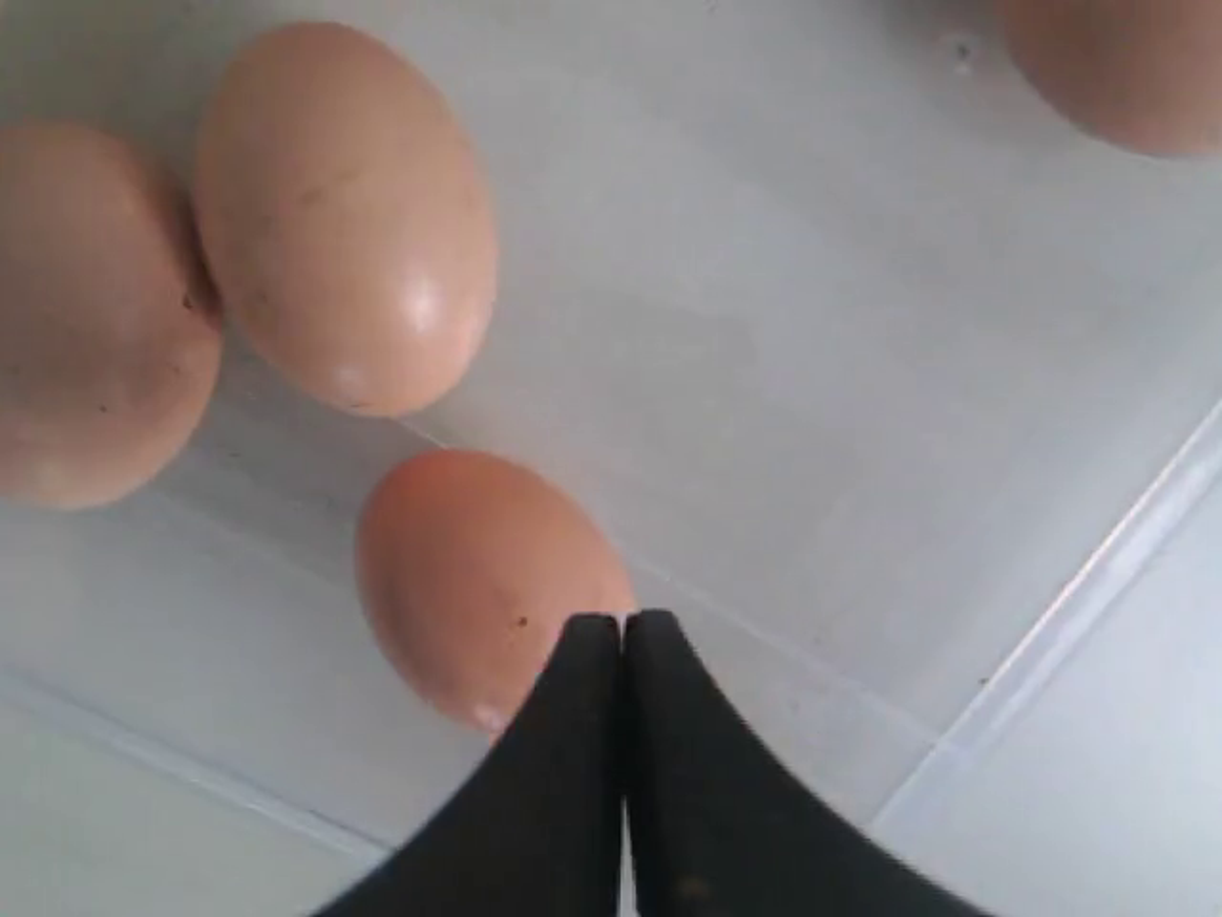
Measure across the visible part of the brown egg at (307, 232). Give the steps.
Real size ≈ 4.0 cm
Endpoints: (213, 266), (479, 173)
Apparent size = √((479 - 213)² + (266 - 173)²) = 282 px
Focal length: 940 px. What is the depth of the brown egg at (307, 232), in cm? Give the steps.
Depth = focal length × real size / apparent size = 940 × 4.0 / 282 = 13.3 cm
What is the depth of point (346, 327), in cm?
13.1
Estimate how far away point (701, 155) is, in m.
0.177
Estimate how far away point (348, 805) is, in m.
0.206
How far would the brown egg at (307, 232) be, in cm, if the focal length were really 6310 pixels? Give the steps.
Depth = focal length × real size / apparent size = 6310 × 4.0 / 282 = 89.5 cm
